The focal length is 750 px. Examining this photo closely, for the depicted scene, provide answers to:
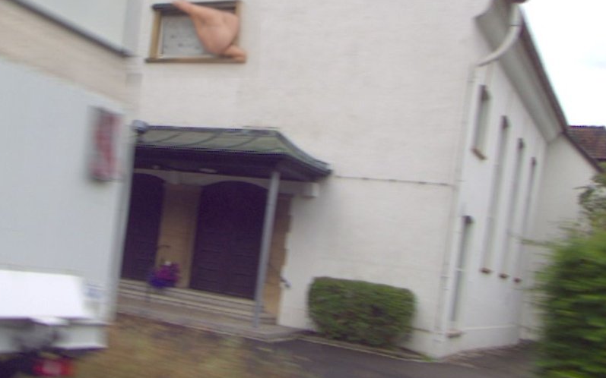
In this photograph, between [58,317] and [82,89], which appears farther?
[82,89]

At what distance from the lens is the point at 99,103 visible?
451 cm

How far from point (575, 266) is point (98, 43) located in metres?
5.37

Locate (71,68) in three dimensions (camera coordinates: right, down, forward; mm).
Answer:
(-1344, -676, 4258)

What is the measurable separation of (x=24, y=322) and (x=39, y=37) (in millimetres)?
1523

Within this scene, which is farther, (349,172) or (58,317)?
(349,172)

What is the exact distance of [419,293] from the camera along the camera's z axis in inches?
557

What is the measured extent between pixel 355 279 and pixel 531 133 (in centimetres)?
937

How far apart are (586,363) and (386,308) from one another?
6.24 metres

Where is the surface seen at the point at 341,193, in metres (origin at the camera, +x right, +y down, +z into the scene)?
(0.70, 0.11, 14.96)

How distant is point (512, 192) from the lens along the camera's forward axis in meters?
20.6

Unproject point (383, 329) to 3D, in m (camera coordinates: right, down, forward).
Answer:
(1.39, 2.44, 13.66)

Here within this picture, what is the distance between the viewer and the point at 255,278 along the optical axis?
15.8 meters

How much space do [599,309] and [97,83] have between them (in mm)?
5236

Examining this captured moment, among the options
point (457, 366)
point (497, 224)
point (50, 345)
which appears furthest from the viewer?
point (497, 224)

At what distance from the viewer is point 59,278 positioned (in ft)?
13.8

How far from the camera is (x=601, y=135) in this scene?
3058 cm

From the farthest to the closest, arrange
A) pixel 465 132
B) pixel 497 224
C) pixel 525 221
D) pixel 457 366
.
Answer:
pixel 525 221, pixel 497 224, pixel 465 132, pixel 457 366

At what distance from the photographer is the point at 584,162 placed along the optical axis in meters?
24.9

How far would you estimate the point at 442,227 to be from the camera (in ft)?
46.4

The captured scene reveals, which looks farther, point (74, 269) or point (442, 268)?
point (442, 268)

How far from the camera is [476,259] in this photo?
1698 centimetres

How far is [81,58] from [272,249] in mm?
11123
